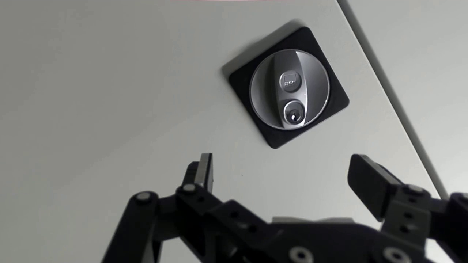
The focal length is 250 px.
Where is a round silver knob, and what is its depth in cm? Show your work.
Position in the image: (289, 91)
Edge pixels: (249, 89), (329, 89)
Apparent span = 329 - 249 = 80 px
True span ≈ 7.4 cm
Depth = focal length × true span / apparent span = 250 × 7.4 / 80 = 23.1 cm
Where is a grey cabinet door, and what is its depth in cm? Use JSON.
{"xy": [109, 109], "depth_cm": 24.5}
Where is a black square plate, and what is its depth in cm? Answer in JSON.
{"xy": [244, 78], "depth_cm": 23.6}
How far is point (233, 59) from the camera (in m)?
0.234
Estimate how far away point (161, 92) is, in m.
0.242
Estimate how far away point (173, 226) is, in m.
0.113
